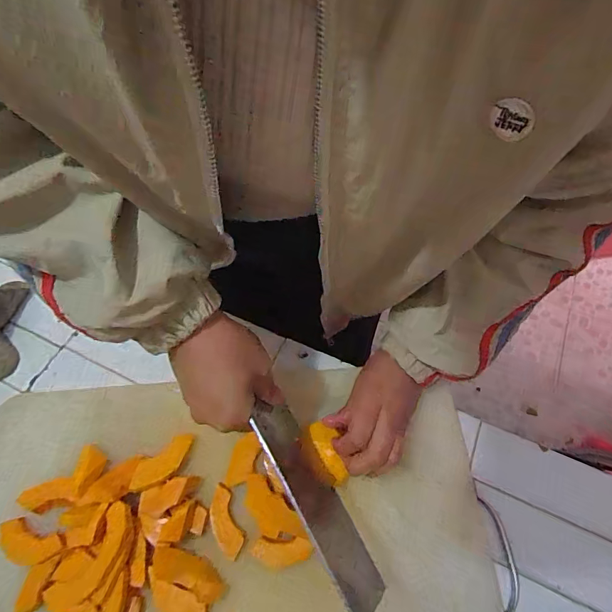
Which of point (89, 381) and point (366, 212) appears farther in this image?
point (89, 381)

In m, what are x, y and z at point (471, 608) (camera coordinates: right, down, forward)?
(0.146, 0.264, 0.364)

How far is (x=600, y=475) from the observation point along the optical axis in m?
0.42

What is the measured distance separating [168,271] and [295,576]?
0.977 ft

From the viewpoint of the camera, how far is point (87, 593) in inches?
13.83

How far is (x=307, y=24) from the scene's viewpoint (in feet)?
0.54

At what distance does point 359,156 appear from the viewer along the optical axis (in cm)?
20.4

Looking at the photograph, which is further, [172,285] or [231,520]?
[231,520]

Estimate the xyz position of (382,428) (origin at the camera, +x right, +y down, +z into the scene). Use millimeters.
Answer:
(70, 109, 369)

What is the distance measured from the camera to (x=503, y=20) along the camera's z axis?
0.15m

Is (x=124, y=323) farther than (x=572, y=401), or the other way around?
(x=572, y=401)

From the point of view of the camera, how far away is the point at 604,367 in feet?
3.85

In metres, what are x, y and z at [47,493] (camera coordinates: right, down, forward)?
(-0.244, 0.175, 0.410)

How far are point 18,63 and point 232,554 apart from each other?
0.39 m

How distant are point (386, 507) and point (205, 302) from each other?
0.875 feet

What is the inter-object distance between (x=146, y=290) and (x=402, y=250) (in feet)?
0.57

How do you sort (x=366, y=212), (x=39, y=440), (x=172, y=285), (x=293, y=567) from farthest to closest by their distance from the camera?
1. (x=39, y=440)
2. (x=293, y=567)
3. (x=172, y=285)
4. (x=366, y=212)

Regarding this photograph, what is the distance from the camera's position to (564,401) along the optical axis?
3.721 ft

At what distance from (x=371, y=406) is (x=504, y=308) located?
0.15 metres

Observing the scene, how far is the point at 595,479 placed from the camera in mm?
422

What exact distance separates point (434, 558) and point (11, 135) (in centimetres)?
45.8

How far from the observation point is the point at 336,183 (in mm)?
223

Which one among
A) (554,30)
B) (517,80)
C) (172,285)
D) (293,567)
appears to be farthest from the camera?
(293,567)
